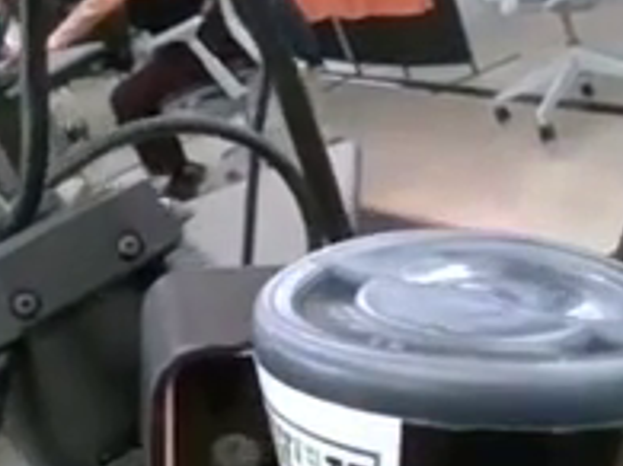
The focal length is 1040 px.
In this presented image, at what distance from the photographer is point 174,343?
0.656 ft

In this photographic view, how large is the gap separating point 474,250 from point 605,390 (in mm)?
23

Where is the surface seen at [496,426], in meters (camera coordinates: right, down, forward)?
(0.011, 0.012, 0.062)

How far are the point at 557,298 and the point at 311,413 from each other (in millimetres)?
20

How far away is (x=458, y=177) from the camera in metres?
3.647

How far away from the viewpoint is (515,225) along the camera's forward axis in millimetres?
3115

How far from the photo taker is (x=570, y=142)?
3545 millimetres

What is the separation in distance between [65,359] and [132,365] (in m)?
0.016

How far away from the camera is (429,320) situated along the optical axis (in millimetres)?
70

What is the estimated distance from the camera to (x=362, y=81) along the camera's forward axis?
17.457 feet

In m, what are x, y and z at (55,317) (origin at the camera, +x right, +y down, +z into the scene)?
(-0.061, 0.021, 0.248)

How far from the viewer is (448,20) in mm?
4648

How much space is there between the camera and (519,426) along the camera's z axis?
62 mm

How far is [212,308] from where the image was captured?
210mm

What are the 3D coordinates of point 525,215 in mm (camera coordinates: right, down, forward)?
(650, -49, 3154)
